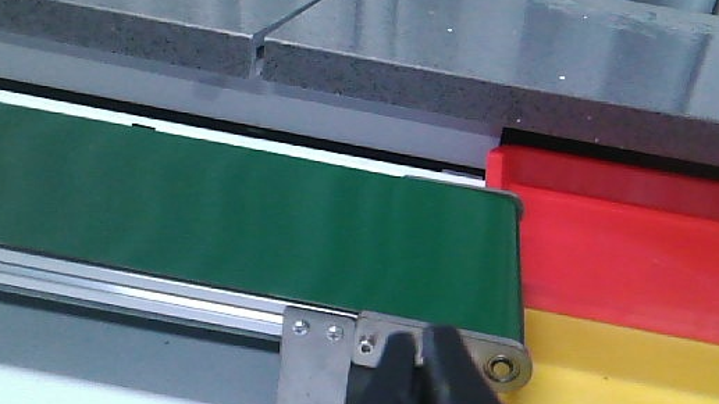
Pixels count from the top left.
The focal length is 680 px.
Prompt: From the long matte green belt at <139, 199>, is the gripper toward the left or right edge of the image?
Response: right

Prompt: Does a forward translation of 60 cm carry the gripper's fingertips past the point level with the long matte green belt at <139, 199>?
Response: Yes.

